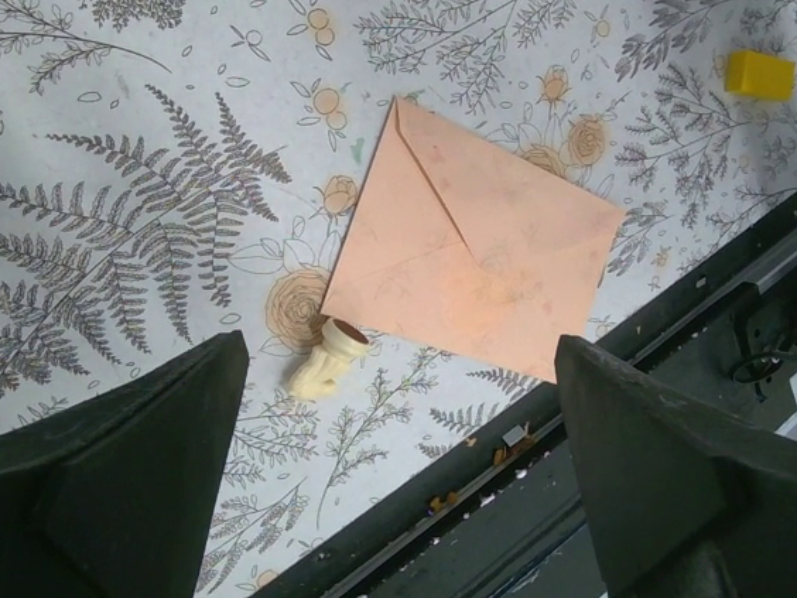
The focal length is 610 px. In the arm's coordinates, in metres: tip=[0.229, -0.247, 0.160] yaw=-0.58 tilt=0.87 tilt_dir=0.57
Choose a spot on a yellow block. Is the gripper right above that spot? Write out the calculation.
Yellow block: pixel (759, 75)
Going straight down, the gripper lands at: (262, 282)
Offset right in the picture ≈ 0.318 m
Offset up in the picture ≈ 0.120 m
Picture right, in the arm's axes = (cos(yaw), sin(yaw)) = (cos(-0.58), sin(-0.58)) = (0.836, -0.548)
Picture up, in the arm's axes = (-sin(yaw), cos(yaw)) = (0.548, 0.836)
Move = offset right × picture right + offset up × picture up = 0.318 × (0.836, -0.548) + 0.120 × (0.548, 0.836) = (0.332, -0.074) m
Goal = tip + move = (0.229, -0.247) + (0.332, -0.074) = (0.561, -0.321) m
Distance to move = √(0.332² + (-0.074)²) = 0.340 m
Lined up (within 0.02 m)? 0.340 ≥ 0.02, so no
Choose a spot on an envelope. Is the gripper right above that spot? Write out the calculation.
Envelope: pixel (472, 259)
Going straight down, the gripper lands at: (262, 282)
Offset right in the picture ≈ 0.111 m
Offset up in the picture ≈ 0.007 m
Picture right, in the arm's axes = (cos(yaw), sin(yaw)) = (cos(-0.58), sin(-0.58)) = (0.836, -0.548)
Picture up, in the arm's axes = (-sin(yaw), cos(yaw)) = (0.548, 0.836)
Move = offset right × picture right + offset up × picture up = 0.111 × (0.836, -0.548) + 0.007 × (0.548, 0.836) = (0.097, -0.055) m
Goal = tip + move = (0.229, -0.247) + (0.097, -0.055) = (0.326, -0.302) m
Distance to move = √(0.097² + (-0.055)²) = 0.112 m
Lined up (within 0.02 m)? 0.112 ≥ 0.02, so no
